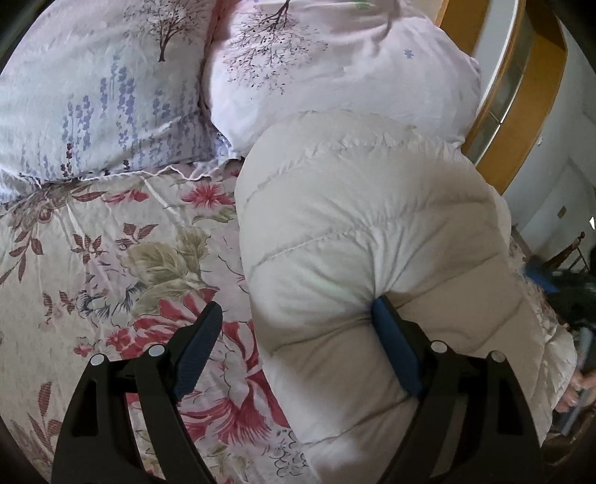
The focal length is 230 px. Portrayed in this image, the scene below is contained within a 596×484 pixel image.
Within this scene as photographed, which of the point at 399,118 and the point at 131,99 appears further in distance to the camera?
the point at 399,118

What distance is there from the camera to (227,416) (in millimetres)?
104

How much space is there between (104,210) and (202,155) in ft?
0.456

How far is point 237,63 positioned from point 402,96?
0.706ft

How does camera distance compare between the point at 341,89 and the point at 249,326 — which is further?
the point at 341,89

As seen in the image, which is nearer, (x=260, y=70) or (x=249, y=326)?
(x=249, y=326)

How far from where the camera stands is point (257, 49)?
18.4 cm

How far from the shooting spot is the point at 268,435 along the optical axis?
0.333 feet

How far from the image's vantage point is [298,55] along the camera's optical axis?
7.63 inches

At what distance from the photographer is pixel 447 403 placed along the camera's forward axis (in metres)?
0.042

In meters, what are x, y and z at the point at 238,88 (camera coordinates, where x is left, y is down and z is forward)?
(0.064, -0.168, 0.205)

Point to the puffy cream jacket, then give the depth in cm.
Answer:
[357, 238], 10.0 cm

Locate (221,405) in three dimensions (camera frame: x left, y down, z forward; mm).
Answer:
(47, 100, 108)

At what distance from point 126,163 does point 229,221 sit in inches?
6.14

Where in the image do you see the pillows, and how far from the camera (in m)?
(335, 75), 0.214 m

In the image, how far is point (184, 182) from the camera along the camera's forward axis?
0.747ft

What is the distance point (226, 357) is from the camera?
0.429 feet

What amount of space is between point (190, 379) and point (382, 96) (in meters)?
0.330

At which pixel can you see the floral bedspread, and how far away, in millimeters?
[111,260], 146 millimeters

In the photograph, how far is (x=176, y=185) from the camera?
223 millimetres
